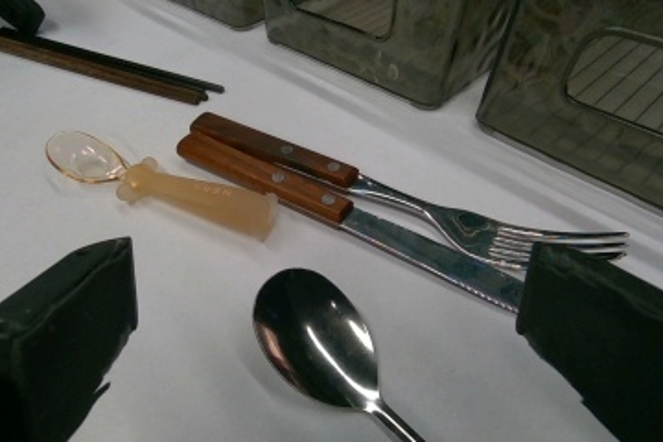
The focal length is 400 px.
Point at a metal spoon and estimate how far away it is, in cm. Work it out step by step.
Pixel: (314, 336)
Edges: (302, 391), (372, 340)
Span in pixels = √((372 − 302)² + (391 − 340)²) = 87 px
Actual span ≈ 2.9 cm
Distance from the camera = focal length × actual span / span in pixels = 400 × 2.9 / 87 = 13.3 cm
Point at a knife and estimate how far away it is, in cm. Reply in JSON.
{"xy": [337, 209], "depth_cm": 17.3}
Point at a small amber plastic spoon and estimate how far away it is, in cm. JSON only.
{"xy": [172, 185], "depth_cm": 18.8}
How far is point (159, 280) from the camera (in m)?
0.166
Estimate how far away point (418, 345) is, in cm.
13.9
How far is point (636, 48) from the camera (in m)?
0.149
